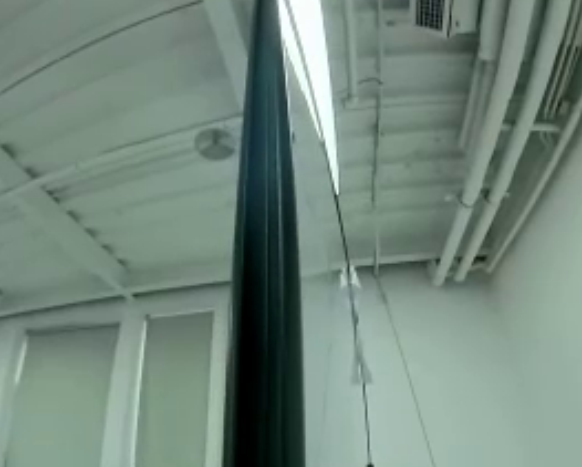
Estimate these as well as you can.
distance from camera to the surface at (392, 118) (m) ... 1.82
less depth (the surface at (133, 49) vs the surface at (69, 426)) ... surface at (133, 49)
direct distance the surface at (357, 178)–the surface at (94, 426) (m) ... 2.85
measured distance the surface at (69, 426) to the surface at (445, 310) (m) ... 3.34
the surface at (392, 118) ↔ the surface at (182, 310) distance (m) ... 2.19
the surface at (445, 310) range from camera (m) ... 2.35
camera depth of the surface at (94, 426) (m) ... 2.22
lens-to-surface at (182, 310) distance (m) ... 2.77
